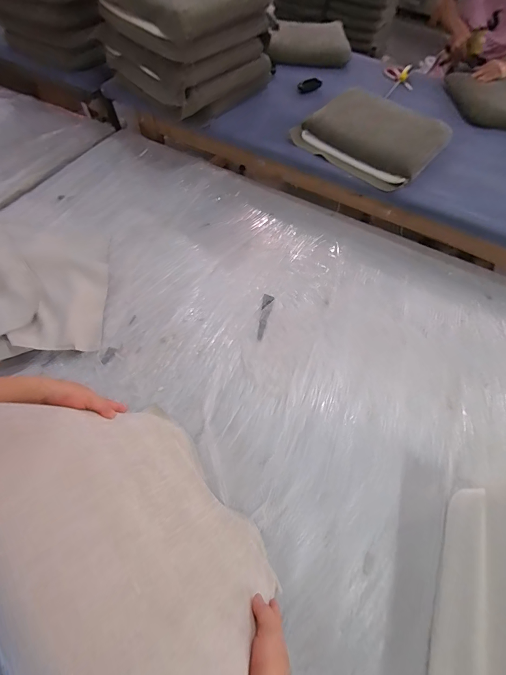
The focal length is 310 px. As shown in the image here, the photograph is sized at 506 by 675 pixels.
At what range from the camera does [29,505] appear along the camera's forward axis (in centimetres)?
30.4

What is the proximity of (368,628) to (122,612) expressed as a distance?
522 millimetres

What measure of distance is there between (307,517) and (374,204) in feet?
3.285

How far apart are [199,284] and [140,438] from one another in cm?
51.3

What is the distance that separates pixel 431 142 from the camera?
104.8cm

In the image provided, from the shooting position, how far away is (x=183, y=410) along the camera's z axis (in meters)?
0.756

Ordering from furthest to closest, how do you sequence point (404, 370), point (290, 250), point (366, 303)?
point (290, 250) → point (366, 303) → point (404, 370)

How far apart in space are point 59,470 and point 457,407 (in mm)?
859

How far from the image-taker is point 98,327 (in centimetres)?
83.3

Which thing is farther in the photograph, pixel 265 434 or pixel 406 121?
pixel 406 121

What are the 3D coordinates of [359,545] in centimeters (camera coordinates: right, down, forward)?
(22.1, 42.9, 63.7)

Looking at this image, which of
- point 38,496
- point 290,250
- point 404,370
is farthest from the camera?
point 290,250

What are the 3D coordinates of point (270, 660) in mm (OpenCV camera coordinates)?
(21, 380, 363)

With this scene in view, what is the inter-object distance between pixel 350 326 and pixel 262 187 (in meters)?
0.685

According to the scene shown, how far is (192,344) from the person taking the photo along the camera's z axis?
846mm

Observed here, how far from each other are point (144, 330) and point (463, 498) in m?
0.847

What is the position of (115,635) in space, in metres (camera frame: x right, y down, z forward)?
(-0.121, 0.261, 0.271)

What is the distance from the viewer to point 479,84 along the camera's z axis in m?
1.286

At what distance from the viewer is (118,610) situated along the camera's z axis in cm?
28.8

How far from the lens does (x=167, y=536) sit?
0.417 metres

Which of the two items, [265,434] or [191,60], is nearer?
[265,434]

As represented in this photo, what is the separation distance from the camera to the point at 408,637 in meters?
0.574

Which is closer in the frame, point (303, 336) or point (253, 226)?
point (303, 336)
